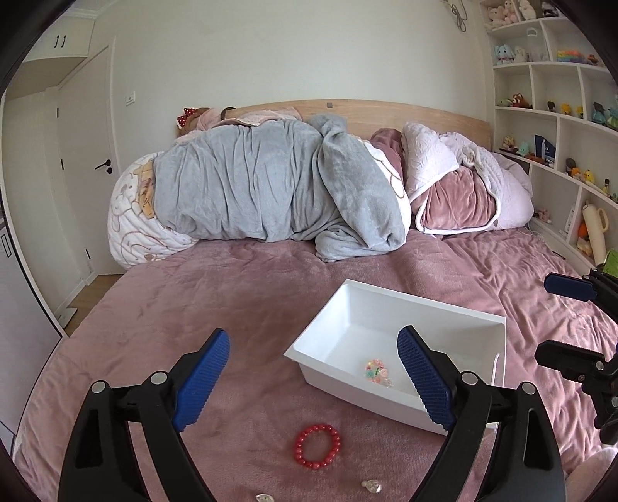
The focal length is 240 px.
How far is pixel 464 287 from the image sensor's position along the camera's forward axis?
0.486m

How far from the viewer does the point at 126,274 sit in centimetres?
62.7

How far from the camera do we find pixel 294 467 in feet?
0.767

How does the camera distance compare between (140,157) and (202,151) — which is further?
(140,157)

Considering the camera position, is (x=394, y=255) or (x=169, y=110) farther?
(x=169, y=110)

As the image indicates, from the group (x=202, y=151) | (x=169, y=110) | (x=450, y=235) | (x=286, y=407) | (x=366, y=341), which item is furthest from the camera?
(x=169, y=110)

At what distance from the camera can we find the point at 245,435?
0.279m

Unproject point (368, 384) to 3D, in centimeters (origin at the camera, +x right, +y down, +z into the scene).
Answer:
(6.6, 13.7, 24.7)

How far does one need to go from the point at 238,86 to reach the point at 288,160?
0.778 m

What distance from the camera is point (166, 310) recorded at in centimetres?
51.2

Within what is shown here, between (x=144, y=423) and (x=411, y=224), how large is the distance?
33.50 inches

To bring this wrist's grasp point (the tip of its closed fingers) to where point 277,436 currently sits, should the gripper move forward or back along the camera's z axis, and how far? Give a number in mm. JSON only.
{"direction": "forward", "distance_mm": 147}

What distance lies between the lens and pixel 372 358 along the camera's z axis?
0.385 metres

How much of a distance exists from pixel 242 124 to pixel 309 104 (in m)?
0.487

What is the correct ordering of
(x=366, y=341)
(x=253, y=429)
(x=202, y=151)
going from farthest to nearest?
(x=202, y=151) → (x=366, y=341) → (x=253, y=429)

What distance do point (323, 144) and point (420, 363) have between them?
0.701 m

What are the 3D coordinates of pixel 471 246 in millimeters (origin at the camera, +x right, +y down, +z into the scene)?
(586, -72, 728)

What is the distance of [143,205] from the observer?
61.4 centimetres

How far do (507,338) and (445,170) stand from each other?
0.609 m

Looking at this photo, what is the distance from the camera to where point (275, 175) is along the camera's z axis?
2.308ft

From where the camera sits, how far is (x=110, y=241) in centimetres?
63.3

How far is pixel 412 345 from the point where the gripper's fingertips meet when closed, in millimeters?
57

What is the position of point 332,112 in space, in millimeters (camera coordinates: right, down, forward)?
(108, -794, 1038)

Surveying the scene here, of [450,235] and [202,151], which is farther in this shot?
[450,235]

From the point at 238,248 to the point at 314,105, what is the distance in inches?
33.22

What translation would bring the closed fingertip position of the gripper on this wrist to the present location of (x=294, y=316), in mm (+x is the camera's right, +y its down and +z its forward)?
(-35, 73, 369)

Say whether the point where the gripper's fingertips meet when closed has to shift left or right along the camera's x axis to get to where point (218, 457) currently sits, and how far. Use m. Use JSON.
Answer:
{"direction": "left", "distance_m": 0.135}
